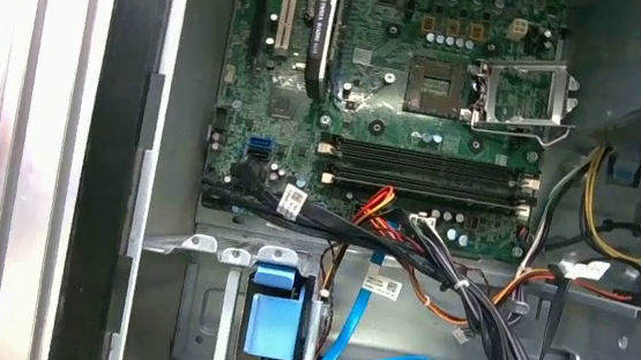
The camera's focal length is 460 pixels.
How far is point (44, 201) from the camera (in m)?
0.357
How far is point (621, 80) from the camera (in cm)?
26.9
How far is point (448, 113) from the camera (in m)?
0.340
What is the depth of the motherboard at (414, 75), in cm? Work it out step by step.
Physical span ≈ 25.2 cm
Opposite edges: (228, 39), (573, 106)
Span in pixels = sqrt((573 - 228)^2 + (106 - 39)^2) = 351 px
Depth = focal length * physical span / span in pixels = 460 * 25.2 / 351 = 33.0 cm
